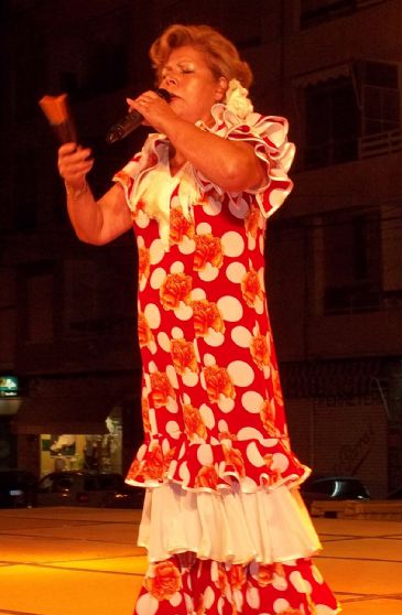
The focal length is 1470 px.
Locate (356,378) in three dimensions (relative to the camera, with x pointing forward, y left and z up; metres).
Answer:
(29.29, -3.09, -1.41)

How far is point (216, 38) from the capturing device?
4.51 metres

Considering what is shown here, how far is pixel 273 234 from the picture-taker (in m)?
30.6

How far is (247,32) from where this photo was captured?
31.5 metres

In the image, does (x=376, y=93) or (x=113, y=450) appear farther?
(x=113, y=450)

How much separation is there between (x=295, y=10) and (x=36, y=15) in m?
10.5

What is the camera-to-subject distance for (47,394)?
123 ft

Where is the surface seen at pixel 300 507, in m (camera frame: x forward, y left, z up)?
(4.26, -0.29, -0.58)

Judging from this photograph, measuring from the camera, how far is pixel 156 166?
15.0 feet

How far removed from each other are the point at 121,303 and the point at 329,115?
330 inches

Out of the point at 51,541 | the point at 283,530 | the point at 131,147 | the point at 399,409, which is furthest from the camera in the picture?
the point at 131,147

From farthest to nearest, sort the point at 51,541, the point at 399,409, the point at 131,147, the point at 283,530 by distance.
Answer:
the point at 131,147 > the point at 399,409 > the point at 51,541 > the point at 283,530

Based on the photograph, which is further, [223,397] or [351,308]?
[351,308]

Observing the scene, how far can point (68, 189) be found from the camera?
4528mm

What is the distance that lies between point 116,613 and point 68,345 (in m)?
32.0

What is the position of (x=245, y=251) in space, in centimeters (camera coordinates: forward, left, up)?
(436, -13, 16)

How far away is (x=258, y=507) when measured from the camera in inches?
165

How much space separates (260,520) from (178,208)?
949 millimetres

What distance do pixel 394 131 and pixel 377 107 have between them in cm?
111

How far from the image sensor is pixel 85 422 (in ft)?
116

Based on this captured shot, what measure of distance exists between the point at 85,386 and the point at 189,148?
1269 inches

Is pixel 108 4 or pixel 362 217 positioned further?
pixel 108 4

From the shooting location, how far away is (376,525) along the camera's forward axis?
948 cm
